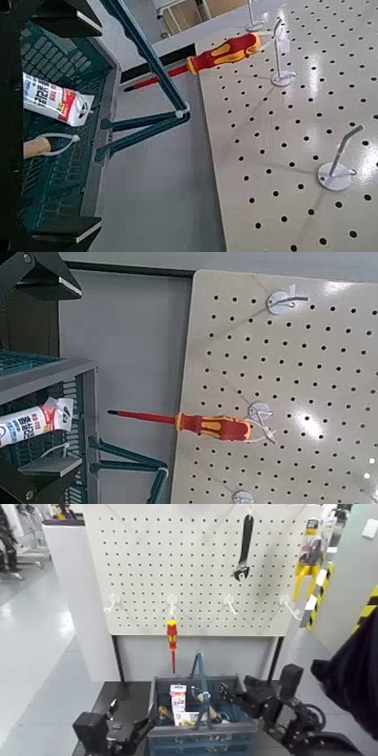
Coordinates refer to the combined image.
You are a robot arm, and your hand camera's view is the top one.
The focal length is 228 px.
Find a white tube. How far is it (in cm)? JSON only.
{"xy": [55, 97], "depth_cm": 29.5}
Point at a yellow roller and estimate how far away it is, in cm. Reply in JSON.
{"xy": [41, 146], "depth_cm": 25.3}
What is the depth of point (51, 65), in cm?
34.2
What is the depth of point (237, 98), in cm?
36.6
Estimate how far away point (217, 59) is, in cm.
29.9
